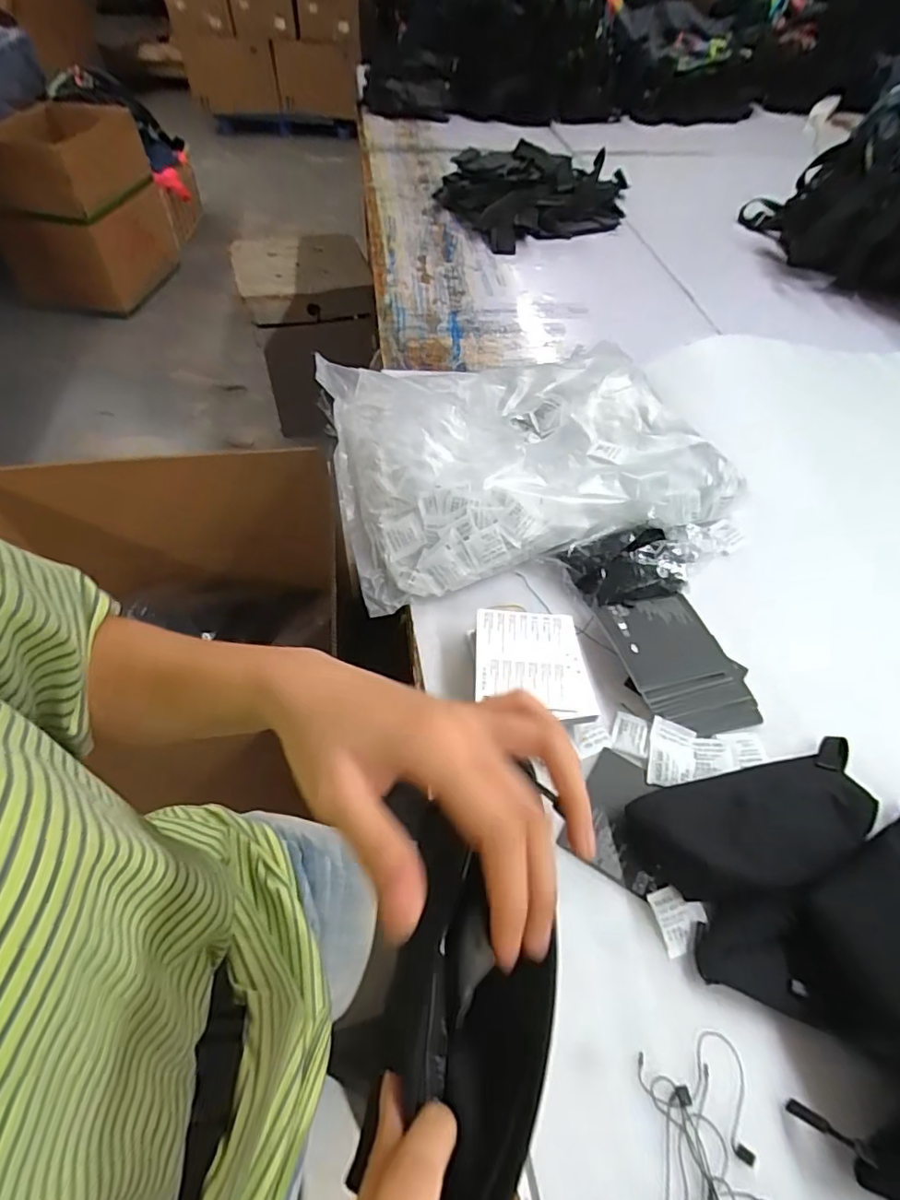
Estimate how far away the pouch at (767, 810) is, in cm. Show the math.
Edge pixels: (637, 865), (870, 794)
Physical size ≈ 19.2 cm
Size in pixels = √((870 − 637)² + (865 − 794)²) = 244 px
Focal length ≈ 560 px
Distance from the camera = focal length × physical size ÷ size in pixels = 560 × 19.2 ÷ 244 = 44.1 cm
